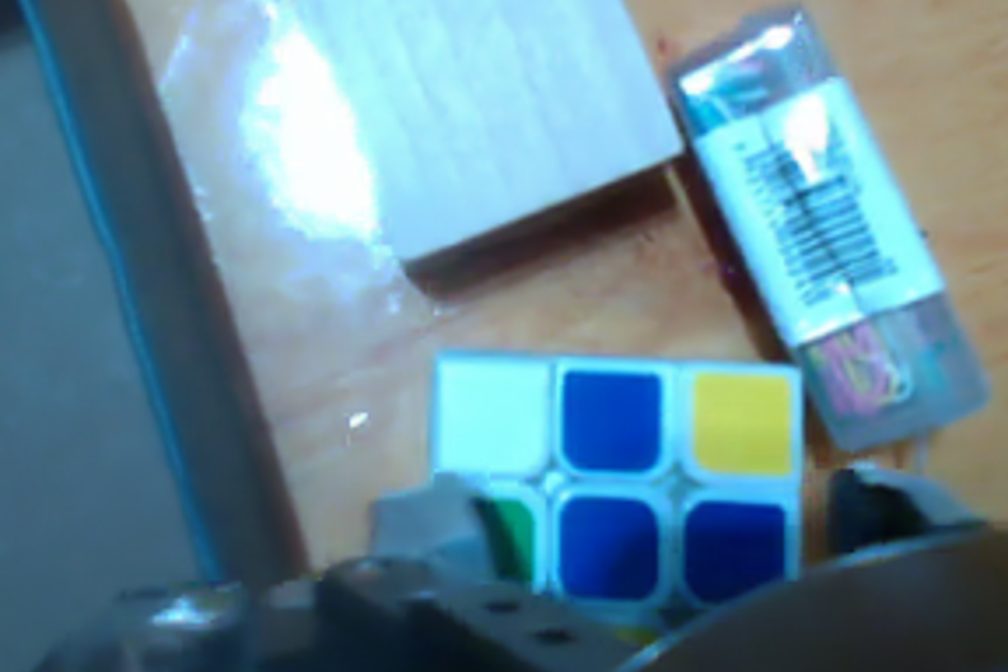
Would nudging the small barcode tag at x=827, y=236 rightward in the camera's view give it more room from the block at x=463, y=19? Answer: Yes
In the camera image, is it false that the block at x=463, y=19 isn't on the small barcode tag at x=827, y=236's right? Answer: No
